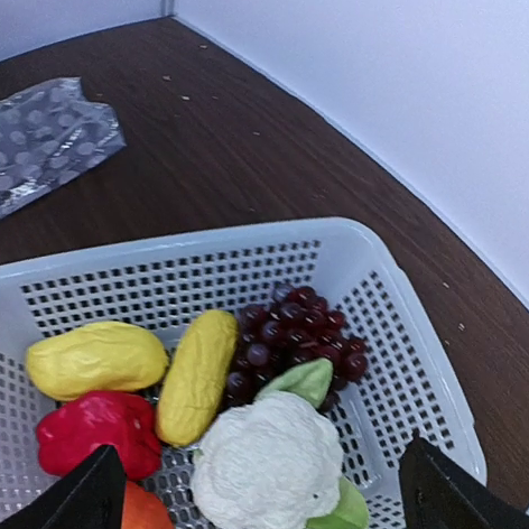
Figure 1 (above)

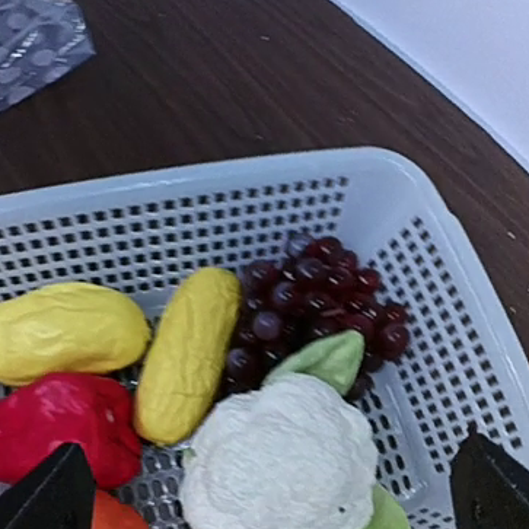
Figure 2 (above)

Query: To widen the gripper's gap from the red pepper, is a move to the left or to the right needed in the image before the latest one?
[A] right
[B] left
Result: A
